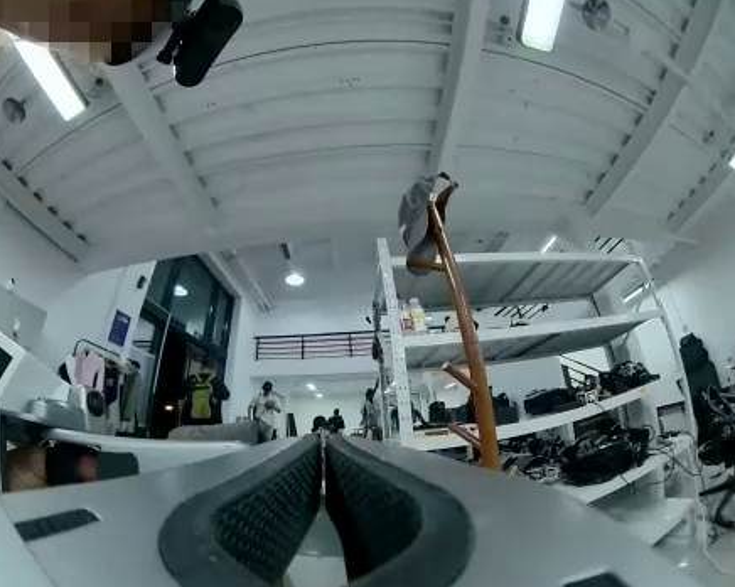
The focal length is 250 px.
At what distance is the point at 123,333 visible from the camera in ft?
7.928

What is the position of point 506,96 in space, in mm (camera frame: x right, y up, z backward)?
(998, 1338, -1455)

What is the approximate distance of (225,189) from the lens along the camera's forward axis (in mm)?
1843

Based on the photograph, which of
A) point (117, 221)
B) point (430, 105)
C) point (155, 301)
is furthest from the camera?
point (155, 301)

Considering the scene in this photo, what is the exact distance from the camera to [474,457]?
2.359 metres

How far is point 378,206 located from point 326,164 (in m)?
0.576

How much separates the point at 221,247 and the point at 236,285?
13.234 ft

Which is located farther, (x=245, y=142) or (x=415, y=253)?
(x=245, y=142)

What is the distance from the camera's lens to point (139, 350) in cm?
291.0

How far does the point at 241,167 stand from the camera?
1709 mm

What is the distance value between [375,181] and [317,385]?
4.876 metres

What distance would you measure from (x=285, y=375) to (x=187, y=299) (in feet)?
9.146

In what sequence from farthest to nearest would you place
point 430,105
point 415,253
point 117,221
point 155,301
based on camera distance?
point 155,301 → point 117,221 → point 430,105 → point 415,253

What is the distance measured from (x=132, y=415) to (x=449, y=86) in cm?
425.0

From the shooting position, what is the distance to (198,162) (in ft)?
5.135

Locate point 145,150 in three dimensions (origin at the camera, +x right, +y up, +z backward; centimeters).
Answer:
(-160.4, 111.7, -133.8)

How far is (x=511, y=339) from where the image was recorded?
1.149m

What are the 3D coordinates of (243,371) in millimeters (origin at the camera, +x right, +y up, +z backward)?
(-2934, -1890, -5444)

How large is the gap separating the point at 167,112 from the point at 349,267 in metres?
4.937

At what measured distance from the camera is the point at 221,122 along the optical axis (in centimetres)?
135.6

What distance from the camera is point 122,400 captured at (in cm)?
195.0

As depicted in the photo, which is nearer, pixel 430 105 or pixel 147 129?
pixel 147 129

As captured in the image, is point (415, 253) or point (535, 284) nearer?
point (415, 253)
